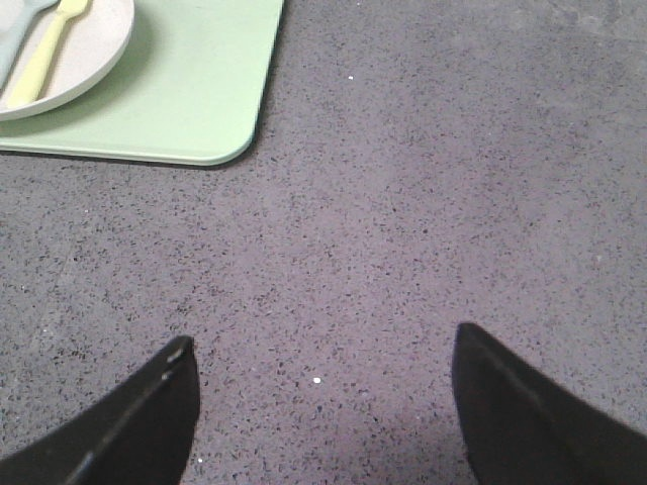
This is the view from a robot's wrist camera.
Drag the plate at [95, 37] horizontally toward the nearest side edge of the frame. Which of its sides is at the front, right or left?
left
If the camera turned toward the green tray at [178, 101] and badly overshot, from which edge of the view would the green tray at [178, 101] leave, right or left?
right
